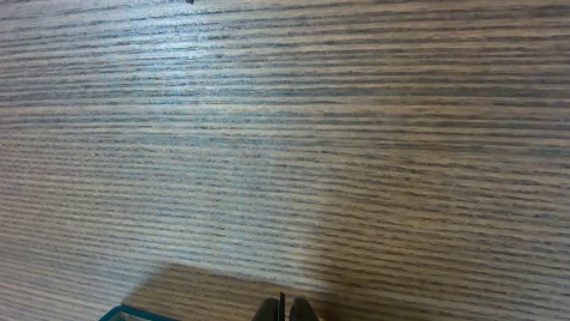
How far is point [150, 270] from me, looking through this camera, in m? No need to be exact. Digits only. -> 0.12
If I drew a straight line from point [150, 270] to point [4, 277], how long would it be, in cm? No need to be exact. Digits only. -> 7
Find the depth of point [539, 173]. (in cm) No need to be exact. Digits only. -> 8
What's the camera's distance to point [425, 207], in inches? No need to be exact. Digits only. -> 4
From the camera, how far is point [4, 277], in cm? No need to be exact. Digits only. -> 15
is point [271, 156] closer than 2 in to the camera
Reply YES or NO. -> NO.
